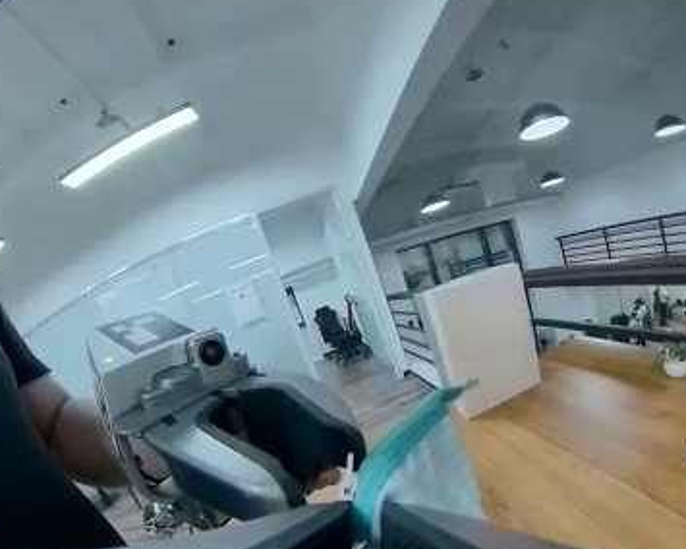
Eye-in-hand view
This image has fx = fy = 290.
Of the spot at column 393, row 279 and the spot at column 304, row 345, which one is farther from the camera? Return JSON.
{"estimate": "spot at column 393, row 279"}
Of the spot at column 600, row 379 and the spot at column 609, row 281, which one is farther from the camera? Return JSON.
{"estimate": "spot at column 609, row 281"}
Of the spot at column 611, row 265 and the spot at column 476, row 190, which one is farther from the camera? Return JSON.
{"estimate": "spot at column 476, row 190"}
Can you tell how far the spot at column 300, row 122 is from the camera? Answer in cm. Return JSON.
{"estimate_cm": 327}
